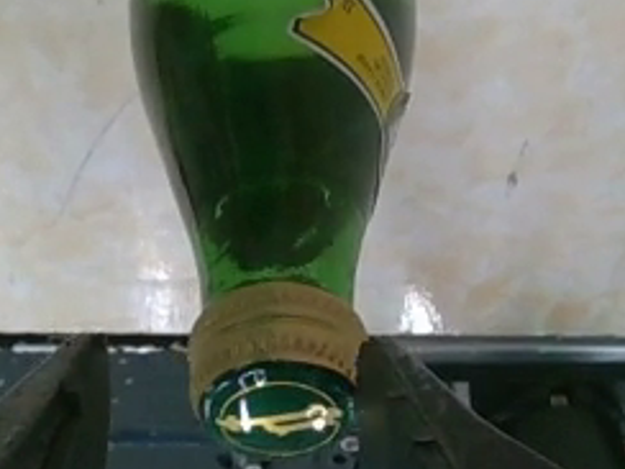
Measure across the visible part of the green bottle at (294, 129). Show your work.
Real size: about 4.6 cm
Opposite edges: (154, 129), (393, 129)
Size in the image = 393 - 154 = 239 px
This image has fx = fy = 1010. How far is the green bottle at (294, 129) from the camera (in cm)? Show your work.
Distance = focal length * real size / size in the image = 1010 * 4.6 / 239 = 19.4 cm
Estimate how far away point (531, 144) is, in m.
0.356
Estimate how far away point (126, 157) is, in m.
0.360
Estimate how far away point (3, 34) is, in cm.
32.6
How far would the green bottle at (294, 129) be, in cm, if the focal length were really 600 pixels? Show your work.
Distance = focal length * real size / size in the image = 600 * 4.6 / 239 = 11.5 cm
